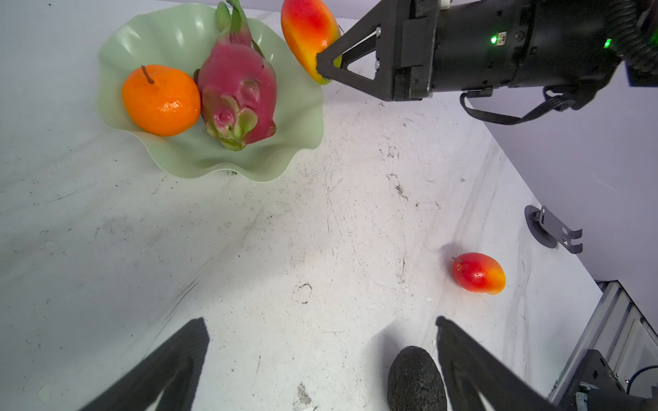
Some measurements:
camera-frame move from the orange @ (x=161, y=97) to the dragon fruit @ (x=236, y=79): 5.8 centimeters right, 2.6 centimeters up and 2.1 centimeters forward
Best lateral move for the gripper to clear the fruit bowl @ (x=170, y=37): right.
